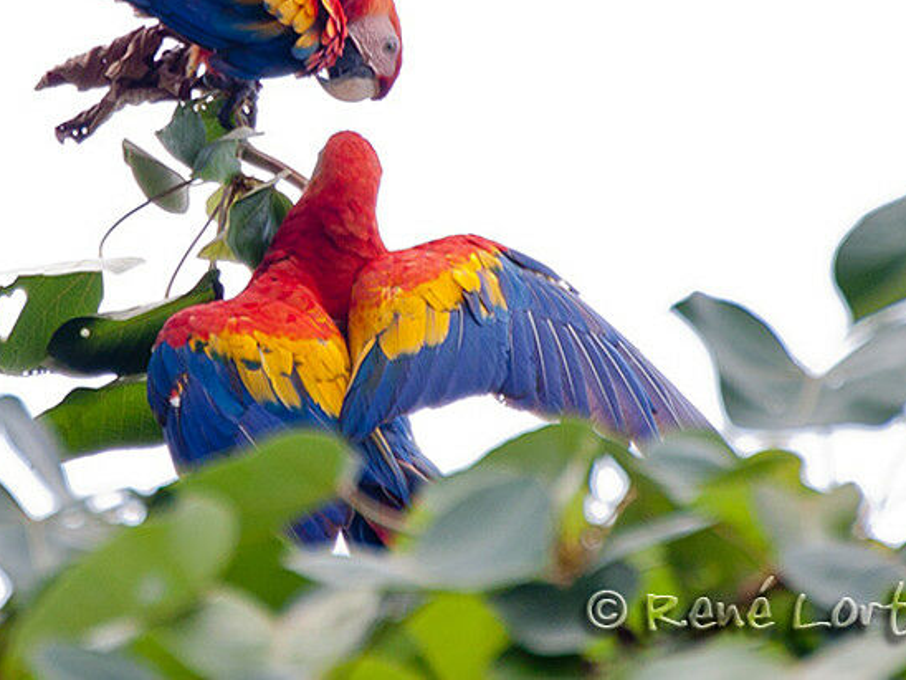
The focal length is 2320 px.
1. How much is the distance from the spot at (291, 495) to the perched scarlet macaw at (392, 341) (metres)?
Roughly 1.01 meters.
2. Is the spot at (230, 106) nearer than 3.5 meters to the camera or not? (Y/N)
Y.
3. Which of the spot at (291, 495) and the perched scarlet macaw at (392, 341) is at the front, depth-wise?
The spot at (291, 495).
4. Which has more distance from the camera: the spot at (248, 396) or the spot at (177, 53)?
The spot at (177, 53).
